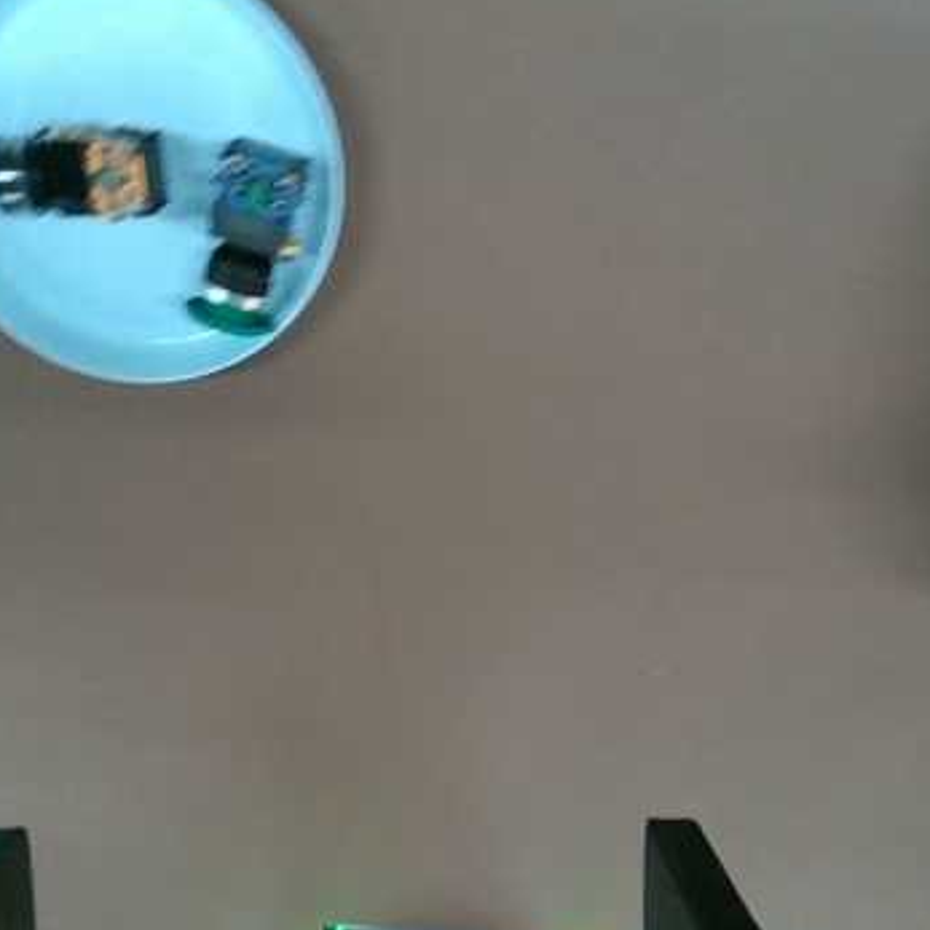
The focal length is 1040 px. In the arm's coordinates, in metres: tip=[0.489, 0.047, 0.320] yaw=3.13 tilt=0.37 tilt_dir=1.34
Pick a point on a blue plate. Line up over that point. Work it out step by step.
Blue plate: pixel (108, 30)
Going straight down, the gripper lands at: (446, 264)
Error right in the image ≈ -0.139 m
Error up in the image ≈ 0.099 m
Image right, in the arm's axes = (cos(yaw), sin(yaw)) = (cos(3.13), sin(3.13)) = (-1.000, 0.012)
Image up, in the arm's axes = (-sin(yaw), cos(yaw)) = (-0.012, -1.000)
Move = error right · image right + error up · image up = -0.139 · (-1.000, 0.012) + 0.099 · (-0.012, -1.000) = (0.138, -0.101) m
Target = tip + move = (0.489, 0.047) + (0.138, -0.101) = (0.627, -0.054) m
Distance to move = √(0.138² + (-0.101)²) = 0.171 m
Already lined up (within 0.02 m)? 0.171 ≥ 0.02, so no
